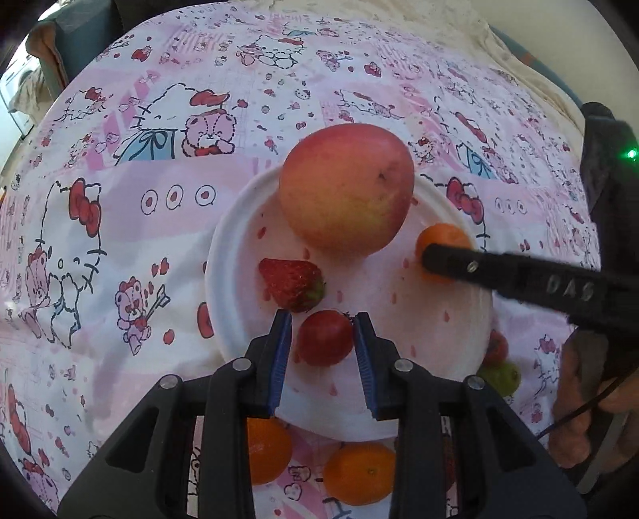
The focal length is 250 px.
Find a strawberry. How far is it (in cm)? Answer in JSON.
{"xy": [294, 284], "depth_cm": 12.9}
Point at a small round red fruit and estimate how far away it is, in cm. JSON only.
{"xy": [326, 338], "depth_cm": 12.1}
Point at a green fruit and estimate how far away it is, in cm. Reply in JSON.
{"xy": [501, 377], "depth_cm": 13.1}
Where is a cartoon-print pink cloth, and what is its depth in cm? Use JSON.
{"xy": [120, 224], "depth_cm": 13.0}
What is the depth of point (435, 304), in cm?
17.0
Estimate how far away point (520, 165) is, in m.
0.25
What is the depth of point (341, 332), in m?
0.12
